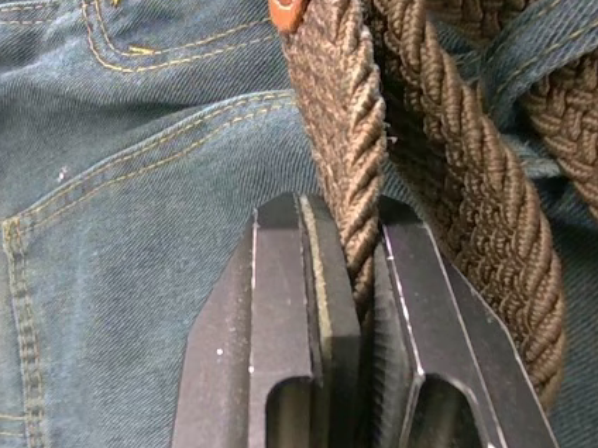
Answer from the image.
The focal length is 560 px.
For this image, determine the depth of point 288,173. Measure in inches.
Depth: 6.4 inches.
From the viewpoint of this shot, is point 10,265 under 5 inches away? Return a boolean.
False
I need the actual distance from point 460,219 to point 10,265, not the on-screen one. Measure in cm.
They're about 20.5 centimetres apart.
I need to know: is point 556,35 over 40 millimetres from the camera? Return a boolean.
True
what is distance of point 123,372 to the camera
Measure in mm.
Around 200 millimetres.
